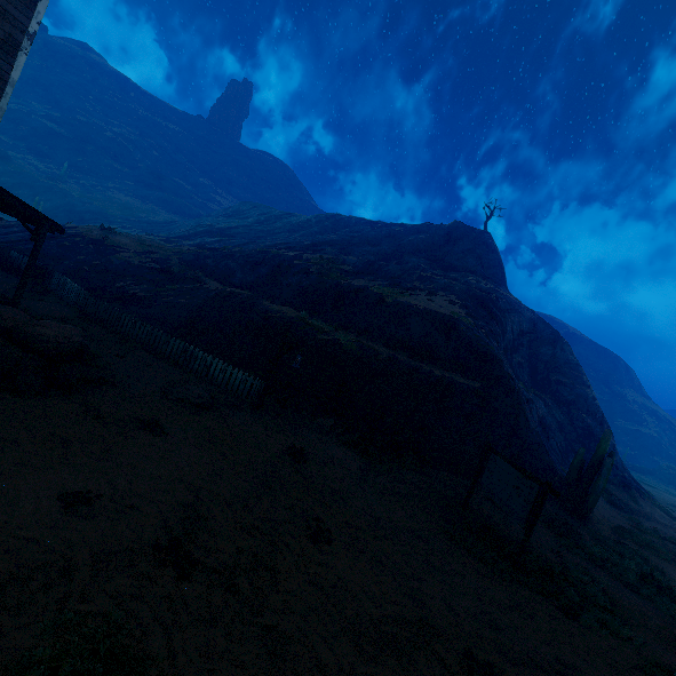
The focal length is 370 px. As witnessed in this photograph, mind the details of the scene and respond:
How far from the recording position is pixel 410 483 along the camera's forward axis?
12042 millimetres

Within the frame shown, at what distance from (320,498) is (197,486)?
2865mm

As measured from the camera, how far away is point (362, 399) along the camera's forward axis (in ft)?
48.4

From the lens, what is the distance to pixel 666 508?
29.3 metres

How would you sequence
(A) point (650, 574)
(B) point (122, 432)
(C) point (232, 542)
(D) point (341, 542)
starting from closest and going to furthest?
(C) point (232, 542) < (D) point (341, 542) < (B) point (122, 432) < (A) point (650, 574)

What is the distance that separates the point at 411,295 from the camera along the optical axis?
24.4m

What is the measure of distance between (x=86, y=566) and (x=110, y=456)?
283cm

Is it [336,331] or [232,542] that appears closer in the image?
[232,542]

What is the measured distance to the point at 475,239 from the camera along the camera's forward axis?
1599 inches

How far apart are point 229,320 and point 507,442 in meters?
14.4

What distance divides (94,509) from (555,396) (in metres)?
34.5

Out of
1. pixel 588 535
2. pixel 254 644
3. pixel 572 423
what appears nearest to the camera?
pixel 254 644

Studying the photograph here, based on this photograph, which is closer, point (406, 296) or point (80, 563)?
point (80, 563)

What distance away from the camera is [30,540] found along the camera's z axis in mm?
4529

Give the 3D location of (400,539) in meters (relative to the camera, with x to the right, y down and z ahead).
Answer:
(1.42, 4.50, 8.25)

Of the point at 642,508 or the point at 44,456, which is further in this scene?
the point at 642,508

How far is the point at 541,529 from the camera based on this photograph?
41.3ft

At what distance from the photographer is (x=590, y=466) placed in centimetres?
1628

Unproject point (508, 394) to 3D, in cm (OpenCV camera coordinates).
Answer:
(820, 266, 1754)

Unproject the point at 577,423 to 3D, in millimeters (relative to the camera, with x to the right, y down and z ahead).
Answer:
(19402, 6896, 29598)

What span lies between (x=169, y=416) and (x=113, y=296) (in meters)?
14.7

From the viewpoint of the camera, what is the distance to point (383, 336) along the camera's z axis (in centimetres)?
1901

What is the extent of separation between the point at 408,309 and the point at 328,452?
36.8ft
